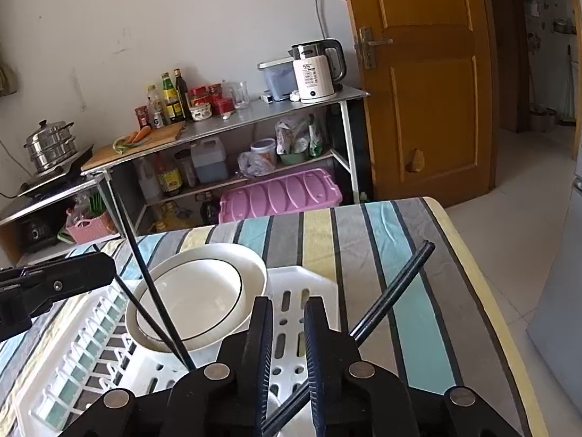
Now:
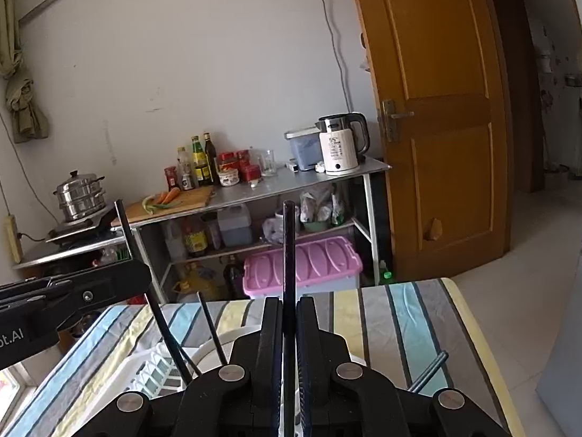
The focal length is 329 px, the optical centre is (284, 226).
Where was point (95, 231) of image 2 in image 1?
[66, 178]
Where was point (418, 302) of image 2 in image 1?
[397, 220]
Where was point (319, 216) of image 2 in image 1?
[296, 148]
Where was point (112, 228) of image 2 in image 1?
[83, 172]
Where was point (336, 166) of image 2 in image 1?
[311, 94]
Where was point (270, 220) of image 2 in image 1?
[245, 154]
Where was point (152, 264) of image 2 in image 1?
[126, 206]
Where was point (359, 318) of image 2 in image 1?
[330, 238]
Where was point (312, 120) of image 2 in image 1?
[286, 49]
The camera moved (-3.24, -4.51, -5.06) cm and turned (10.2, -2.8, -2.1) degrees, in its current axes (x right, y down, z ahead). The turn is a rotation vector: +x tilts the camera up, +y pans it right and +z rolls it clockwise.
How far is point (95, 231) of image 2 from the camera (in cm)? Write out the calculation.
Same point in image 1: (66, 178)
Lens distortion: too large to triangulate
Depth by eye ≈ 128.2 cm
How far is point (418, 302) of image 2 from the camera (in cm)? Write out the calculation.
Same point in image 1: (397, 220)
Lens distortion: too large to triangulate
Depth by eye ≈ 49.9 cm
